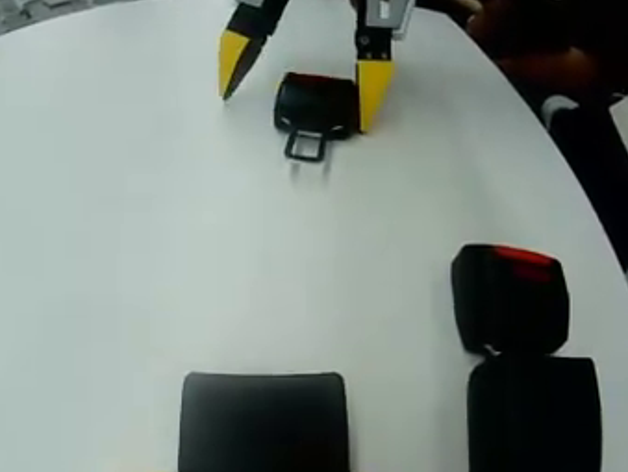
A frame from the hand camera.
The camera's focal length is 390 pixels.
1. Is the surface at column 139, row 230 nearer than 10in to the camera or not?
Yep.
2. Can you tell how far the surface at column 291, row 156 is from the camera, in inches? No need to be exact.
9
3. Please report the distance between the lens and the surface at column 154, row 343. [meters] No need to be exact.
0.14
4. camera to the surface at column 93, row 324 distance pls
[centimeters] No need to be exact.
14
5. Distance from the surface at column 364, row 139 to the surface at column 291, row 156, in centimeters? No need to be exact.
5
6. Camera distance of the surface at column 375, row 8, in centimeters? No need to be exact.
21
